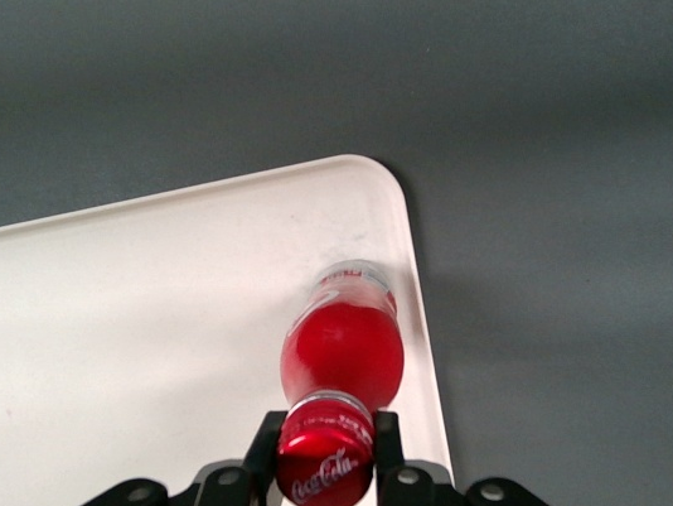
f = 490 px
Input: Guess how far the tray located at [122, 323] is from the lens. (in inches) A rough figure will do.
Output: It's 13 inches away.
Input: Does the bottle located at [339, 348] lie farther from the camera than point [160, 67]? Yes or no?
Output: no
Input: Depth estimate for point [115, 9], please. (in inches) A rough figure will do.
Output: Estimated at 12 inches.
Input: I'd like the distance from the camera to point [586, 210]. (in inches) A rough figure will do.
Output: Around 11 inches.
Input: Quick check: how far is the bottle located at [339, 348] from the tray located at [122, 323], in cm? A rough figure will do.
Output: It comes to 21 centimetres.
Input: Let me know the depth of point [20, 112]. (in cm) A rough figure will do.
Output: Maybe 32 centimetres.
